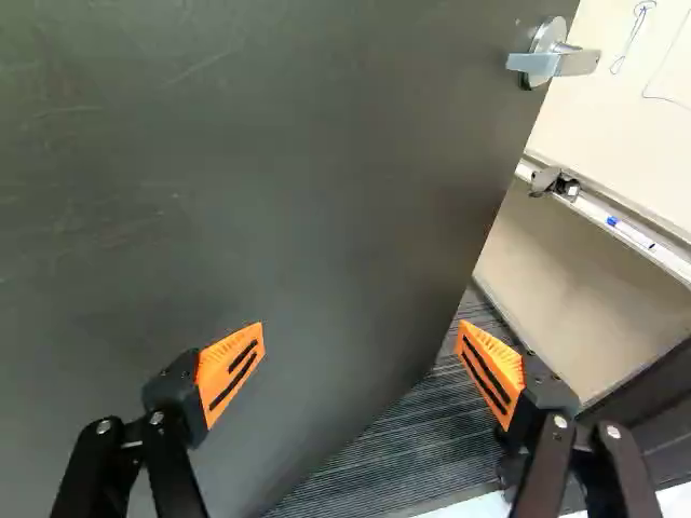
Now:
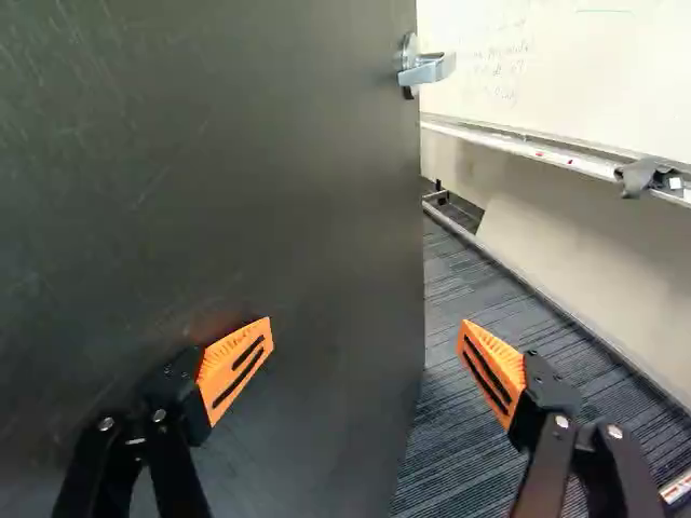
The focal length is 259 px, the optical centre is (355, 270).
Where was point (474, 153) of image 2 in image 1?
hidden
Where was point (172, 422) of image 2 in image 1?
on the gripper
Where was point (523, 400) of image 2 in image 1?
on the gripper
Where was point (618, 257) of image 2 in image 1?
[534, 253]
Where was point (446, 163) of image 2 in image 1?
hidden
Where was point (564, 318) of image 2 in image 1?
[488, 302]
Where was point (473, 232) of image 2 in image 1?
hidden
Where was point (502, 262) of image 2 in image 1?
hidden
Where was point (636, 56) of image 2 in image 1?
[568, 79]
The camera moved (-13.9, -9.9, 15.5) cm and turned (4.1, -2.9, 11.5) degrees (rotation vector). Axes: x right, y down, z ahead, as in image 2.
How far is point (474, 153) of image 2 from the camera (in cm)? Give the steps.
Same point in image 1: hidden, so can't triangulate
Depth by eye ≈ 166.3 cm
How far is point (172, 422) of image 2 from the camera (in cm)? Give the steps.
Same point in image 1: it moves with the camera, so can't triangulate
Depth by eye ≈ 10.5 cm
